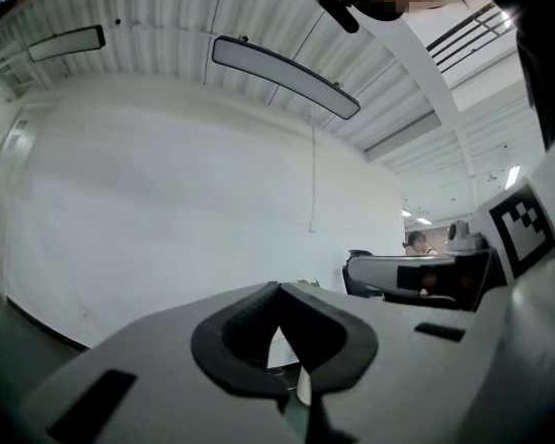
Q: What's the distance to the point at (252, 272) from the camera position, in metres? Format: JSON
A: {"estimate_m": 1.10}
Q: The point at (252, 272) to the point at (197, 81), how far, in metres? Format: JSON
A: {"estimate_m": 2.02}
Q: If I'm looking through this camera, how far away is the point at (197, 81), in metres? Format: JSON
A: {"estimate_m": 1.17}
